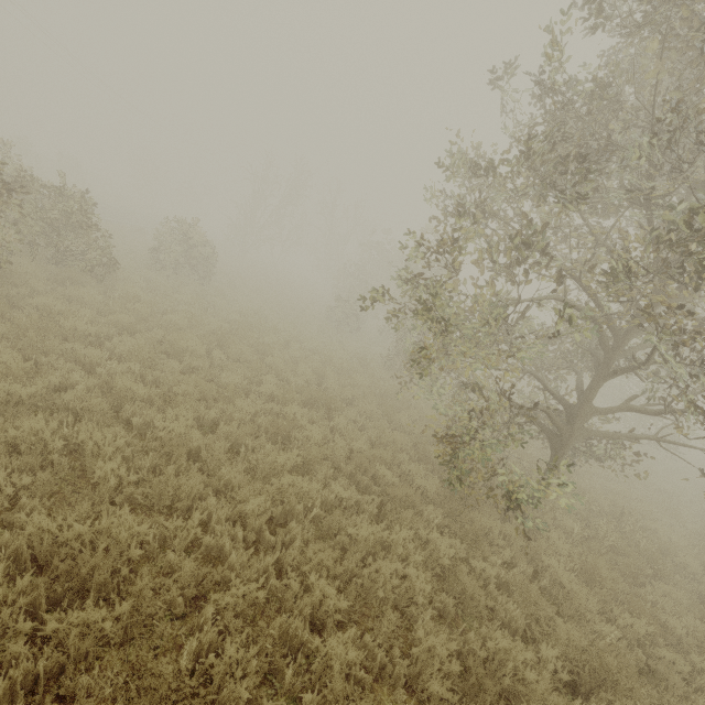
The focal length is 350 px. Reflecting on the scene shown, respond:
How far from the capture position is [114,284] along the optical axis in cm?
1202

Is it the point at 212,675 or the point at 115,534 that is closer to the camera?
the point at 212,675

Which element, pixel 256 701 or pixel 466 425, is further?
pixel 466 425

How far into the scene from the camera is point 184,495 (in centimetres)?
463

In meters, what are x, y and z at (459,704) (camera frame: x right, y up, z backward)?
(1.16, -3.79, -3.79)

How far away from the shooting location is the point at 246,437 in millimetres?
6570

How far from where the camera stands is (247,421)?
7.21 metres

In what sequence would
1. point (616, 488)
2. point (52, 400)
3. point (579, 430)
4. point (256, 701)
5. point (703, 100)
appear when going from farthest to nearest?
point (616, 488), point (579, 430), point (52, 400), point (703, 100), point (256, 701)

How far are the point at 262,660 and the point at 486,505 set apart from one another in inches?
262

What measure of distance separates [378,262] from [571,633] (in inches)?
1159

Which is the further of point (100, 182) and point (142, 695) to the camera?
point (100, 182)

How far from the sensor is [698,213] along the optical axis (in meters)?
4.36

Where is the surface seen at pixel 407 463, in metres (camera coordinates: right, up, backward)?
(1.21, -2.45, -7.80)

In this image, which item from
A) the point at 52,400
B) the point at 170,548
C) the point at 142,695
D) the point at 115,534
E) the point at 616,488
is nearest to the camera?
the point at 142,695

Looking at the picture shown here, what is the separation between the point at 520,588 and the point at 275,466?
4.49 m

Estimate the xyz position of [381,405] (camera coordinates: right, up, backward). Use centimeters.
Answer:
(92, -169, -1116)

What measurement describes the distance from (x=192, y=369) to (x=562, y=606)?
875 cm

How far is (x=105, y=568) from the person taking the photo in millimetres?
3422

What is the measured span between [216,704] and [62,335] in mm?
7465

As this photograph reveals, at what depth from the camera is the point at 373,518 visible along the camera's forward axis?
627 cm

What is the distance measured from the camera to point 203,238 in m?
16.2

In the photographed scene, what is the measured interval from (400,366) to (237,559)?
12.6 metres

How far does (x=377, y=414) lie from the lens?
10.2 meters
